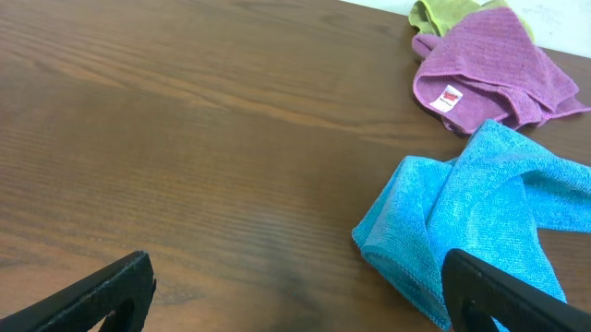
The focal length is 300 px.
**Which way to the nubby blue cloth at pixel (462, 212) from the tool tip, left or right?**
right

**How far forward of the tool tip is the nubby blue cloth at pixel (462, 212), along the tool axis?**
10.6 cm

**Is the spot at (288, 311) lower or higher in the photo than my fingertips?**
lower

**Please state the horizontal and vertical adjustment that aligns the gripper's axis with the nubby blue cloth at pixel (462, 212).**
right 11.9 cm / down 4.7 cm

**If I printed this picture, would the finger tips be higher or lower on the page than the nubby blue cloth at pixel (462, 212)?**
lower

